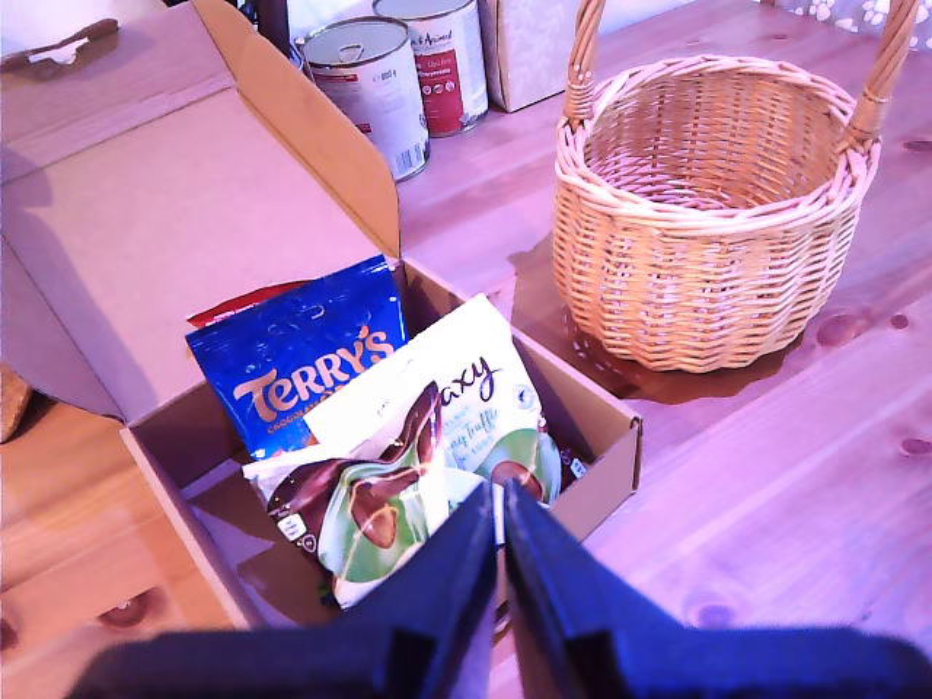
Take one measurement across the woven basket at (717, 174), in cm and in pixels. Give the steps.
Real size ≈ 16.1 cm
Edges: (559, 177), (867, 188)
Apparent size = √((867 - 559)² + (188 - 177)²) = 308 px
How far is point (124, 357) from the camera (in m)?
0.388
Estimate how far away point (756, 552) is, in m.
0.334
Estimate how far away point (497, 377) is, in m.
0.347
